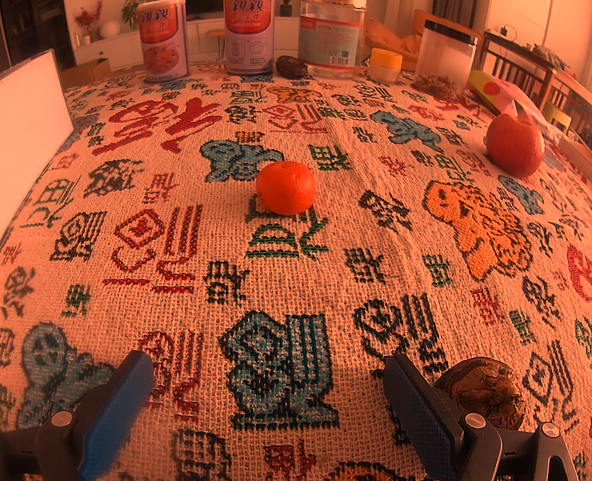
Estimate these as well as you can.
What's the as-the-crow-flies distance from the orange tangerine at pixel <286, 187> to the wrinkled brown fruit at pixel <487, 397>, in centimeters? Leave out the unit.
13.3
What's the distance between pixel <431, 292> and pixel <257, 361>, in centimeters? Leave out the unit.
9.2
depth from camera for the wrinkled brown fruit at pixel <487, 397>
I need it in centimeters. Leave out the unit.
8.0
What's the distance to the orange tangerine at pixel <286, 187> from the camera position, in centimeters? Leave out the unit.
15.7
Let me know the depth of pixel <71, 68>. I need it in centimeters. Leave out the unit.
172.3
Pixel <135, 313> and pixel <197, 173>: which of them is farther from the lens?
pixel <197, 173>
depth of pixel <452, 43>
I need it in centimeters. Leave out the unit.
32.5
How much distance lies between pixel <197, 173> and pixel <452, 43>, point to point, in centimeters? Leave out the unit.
40.3
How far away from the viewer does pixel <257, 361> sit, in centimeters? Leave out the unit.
11.2
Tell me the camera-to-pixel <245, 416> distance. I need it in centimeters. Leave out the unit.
9.6
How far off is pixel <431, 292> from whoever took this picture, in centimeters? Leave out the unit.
14.3
